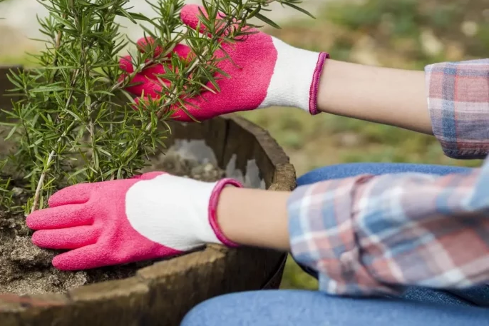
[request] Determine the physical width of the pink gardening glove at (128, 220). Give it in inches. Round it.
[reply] roughly 4 in
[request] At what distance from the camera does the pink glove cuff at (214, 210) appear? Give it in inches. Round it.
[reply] roughly 37 in
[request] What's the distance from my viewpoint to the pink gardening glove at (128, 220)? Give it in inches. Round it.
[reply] roughly 39 in
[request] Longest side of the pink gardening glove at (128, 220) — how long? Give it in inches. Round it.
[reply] roughly 9 in
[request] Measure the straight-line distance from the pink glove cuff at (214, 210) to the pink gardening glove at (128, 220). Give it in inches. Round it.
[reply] roughly 4 in
